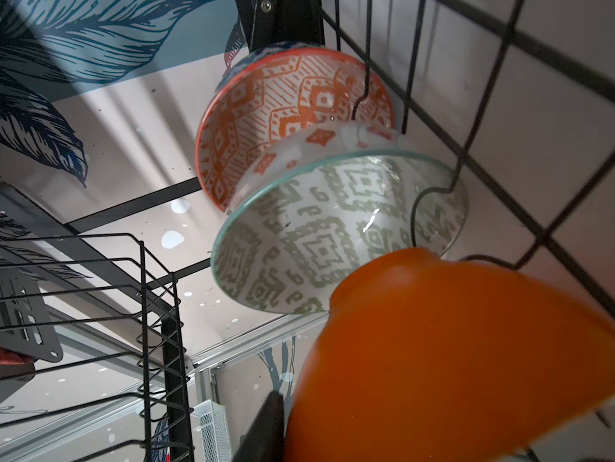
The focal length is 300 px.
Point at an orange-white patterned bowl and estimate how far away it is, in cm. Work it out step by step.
Position in the image: (299, 87)
Edge pixels: (196, 161), (345, 54)
Size in pixels = sqrt((345 - 196)^2 + (161 - 54)^2) = 183 px
Physical size: about 8.9 cm
Depth = focal length * physical size / size in pixels = 300 * 8.9 / 183 = 14.6 cm
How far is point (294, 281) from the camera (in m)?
0.17
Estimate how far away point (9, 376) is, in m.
0.24
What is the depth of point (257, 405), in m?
0.64
